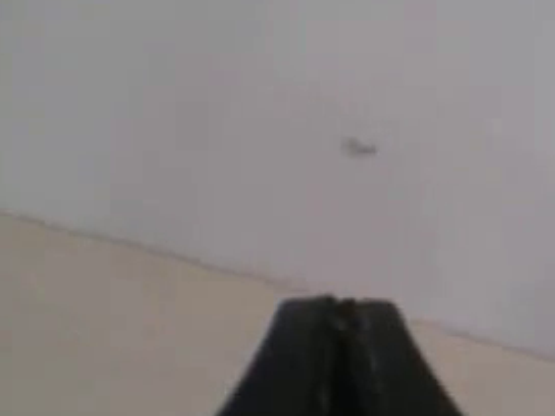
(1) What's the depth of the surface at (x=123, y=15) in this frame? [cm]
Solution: 62.0 cm
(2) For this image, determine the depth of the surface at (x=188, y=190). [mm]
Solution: 688 mm
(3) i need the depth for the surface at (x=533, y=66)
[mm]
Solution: 639 mm
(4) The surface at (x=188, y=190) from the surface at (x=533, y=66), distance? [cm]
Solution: 24.5 cm
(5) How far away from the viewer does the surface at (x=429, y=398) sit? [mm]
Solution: 93 mm
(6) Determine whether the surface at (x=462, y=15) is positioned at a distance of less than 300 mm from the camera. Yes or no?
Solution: No
